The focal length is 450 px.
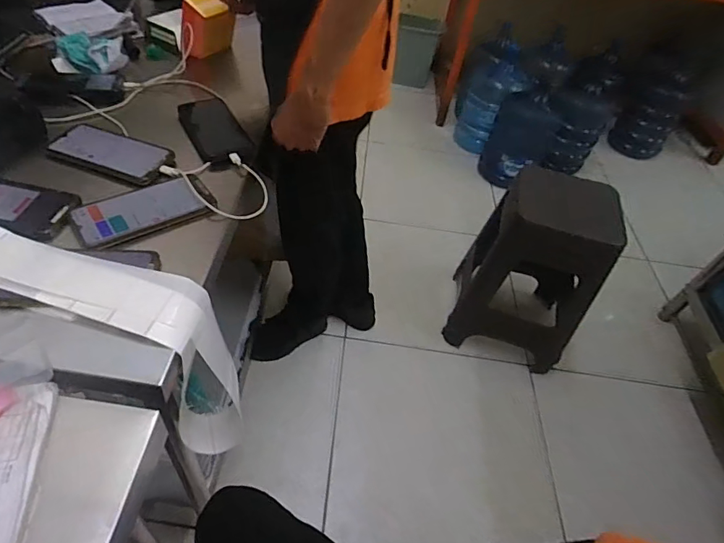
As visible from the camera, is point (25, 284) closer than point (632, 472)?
Yes

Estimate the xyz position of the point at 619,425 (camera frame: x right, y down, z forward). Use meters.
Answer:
(0.739, 0.445, 1.366)

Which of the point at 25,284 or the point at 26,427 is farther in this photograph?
the point at 25,284

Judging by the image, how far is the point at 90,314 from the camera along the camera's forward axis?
44.6 centimetres

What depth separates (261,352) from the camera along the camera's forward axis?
134.3 cm

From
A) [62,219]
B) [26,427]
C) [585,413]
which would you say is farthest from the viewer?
[585,413]

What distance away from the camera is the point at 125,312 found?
453 mm

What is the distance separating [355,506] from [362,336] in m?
0.519

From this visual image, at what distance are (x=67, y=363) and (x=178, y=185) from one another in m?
0.276

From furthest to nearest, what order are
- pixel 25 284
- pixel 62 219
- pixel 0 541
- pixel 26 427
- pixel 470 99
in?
1. pixel 470 99
2. pixel 62 219
3. pixel 25 284
4. pixel 26 427
5. pixel 0 541

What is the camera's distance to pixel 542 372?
1.437 m

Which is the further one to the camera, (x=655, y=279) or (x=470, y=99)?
(x=470, y=99)

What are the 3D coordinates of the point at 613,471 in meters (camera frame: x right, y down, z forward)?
(0.723, 0.581, 1.368)

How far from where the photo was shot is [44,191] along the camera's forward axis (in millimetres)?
564

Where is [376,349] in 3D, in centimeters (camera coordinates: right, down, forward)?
(4.1, 25.4, 148.0)

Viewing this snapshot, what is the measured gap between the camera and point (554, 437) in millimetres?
1379

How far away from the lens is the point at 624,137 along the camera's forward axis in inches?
89.21

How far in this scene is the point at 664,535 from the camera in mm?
1297

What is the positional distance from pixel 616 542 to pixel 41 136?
82.1 centimetres

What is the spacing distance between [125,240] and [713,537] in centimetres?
154.1

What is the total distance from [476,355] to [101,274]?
1.198 m

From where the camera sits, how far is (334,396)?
51.56 inches

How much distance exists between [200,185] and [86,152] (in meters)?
0.185
